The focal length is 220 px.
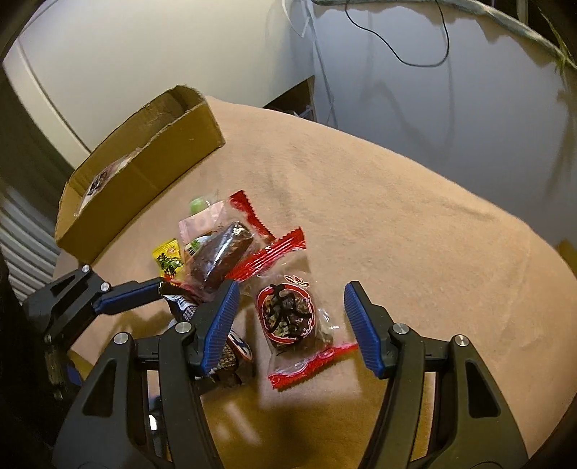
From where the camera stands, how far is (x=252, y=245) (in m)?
0.14

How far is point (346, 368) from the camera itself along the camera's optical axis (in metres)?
0.12

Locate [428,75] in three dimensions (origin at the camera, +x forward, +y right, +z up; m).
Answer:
(0.350, 0.327, 0.363)

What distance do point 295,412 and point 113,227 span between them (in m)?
0.27

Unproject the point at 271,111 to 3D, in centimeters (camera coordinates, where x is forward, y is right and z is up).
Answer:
(26.2, -2.4, 15.5)

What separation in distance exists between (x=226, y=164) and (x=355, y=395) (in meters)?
0.24

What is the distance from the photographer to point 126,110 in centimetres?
27.7

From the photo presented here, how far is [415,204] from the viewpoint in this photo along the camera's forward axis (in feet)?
0.52

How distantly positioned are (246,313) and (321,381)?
69mm

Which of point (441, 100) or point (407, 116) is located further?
point (407, 116)

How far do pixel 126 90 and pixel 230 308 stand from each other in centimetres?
41.3

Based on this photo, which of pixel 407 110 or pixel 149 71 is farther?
pixel 407 110

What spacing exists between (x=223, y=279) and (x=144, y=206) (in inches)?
6.84

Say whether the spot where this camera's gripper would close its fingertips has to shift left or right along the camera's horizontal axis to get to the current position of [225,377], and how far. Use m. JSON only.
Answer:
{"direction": "left", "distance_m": 0.040}

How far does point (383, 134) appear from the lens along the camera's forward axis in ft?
1.97

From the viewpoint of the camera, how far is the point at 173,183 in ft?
0.76

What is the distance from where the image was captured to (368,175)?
0.18 meters

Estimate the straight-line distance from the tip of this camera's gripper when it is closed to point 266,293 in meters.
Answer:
0.02

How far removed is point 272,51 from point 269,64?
0.04 meters

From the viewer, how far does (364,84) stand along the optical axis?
0.50 m

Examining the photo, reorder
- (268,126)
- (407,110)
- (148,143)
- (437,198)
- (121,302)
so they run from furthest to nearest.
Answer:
(407,110) → (268,126) → (148,143) → (437,198) → (121,302)

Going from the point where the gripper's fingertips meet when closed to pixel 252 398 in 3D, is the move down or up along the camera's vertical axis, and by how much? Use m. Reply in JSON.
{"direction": "down", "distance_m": 0.076}

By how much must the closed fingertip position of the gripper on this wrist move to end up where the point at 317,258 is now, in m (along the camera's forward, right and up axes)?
(0.026, 0.018, 0.016)

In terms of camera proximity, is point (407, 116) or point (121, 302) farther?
point (407, 116)

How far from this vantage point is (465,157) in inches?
17.22

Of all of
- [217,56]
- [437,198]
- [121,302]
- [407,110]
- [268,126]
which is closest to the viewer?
[121,302]

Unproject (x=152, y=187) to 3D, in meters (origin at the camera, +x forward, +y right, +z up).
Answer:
(0.218, -0.157, 0.049)
